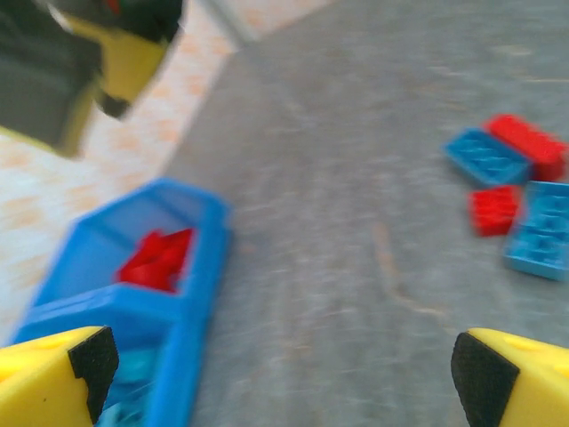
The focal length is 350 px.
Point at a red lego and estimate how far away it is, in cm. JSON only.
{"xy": [536, 144], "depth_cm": 26.0}
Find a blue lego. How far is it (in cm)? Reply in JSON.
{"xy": [484, 159], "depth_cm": 28.4}
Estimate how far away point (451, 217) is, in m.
0.299
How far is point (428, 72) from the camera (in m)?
0.417
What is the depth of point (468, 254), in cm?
27.4
